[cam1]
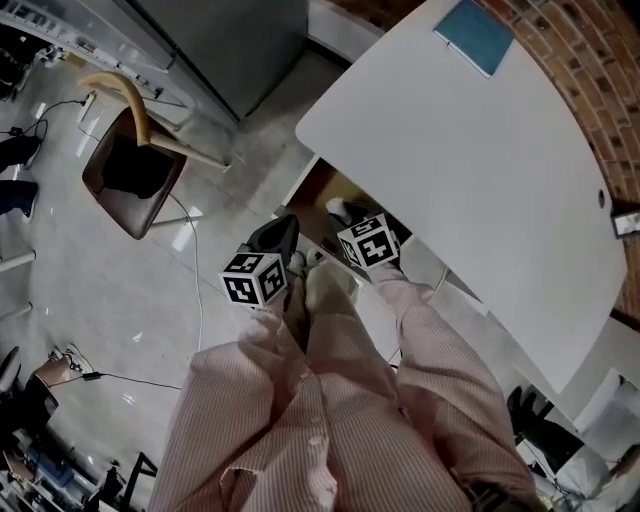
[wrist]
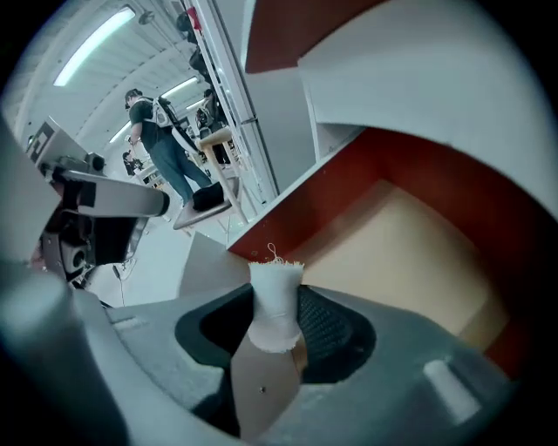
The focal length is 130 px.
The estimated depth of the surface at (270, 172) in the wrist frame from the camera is fifty-six centimetres.
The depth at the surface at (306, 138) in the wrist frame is fifty centimetres.
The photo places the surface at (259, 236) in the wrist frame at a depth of twenty centimetres.
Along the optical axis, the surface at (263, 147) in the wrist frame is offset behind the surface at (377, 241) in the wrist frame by thirty-three centimetres.
